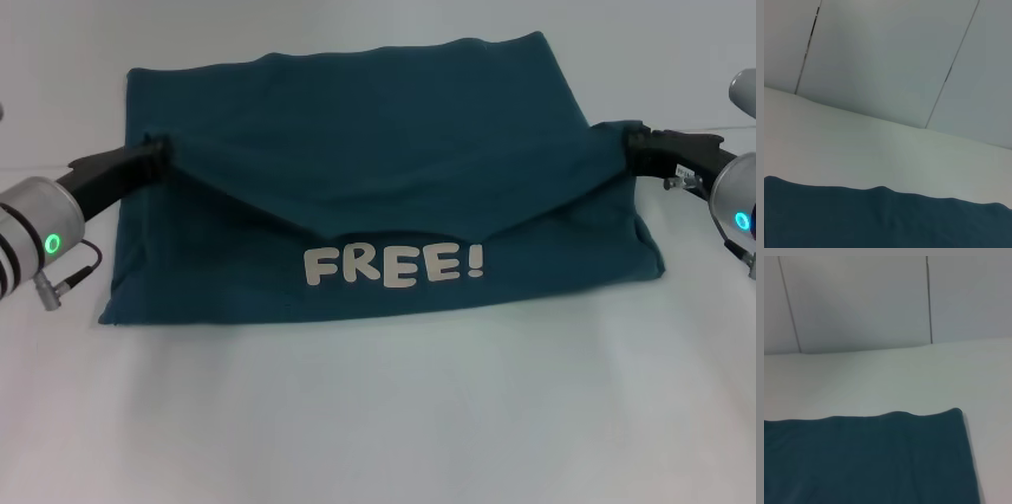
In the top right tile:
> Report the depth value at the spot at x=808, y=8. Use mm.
roughly 741 mm
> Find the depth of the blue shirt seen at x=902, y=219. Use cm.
roughly 44.4 cm
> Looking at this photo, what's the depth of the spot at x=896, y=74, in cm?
roughly 86.7 cm
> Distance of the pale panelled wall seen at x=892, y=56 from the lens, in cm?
roughly 84.4 cm
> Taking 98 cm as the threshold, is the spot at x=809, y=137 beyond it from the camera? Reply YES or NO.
NO
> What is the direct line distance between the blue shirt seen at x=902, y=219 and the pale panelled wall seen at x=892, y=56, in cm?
roughly 50.9 cm
